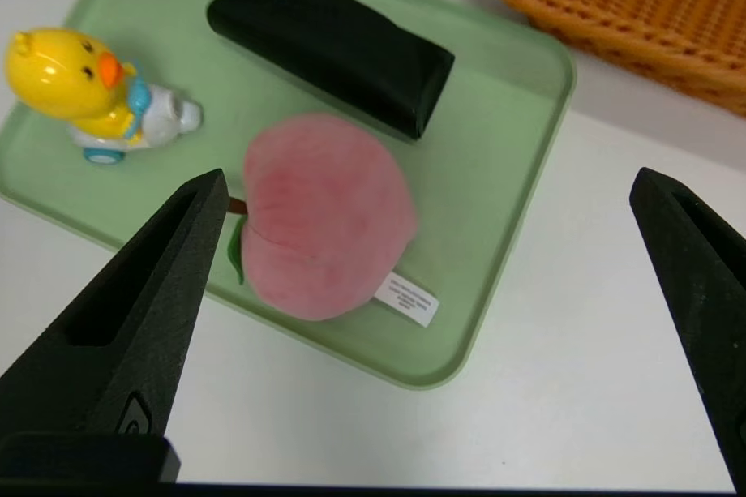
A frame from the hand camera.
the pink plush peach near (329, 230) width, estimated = 10.6 cm
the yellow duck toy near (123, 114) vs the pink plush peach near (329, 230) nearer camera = the pink plush peach
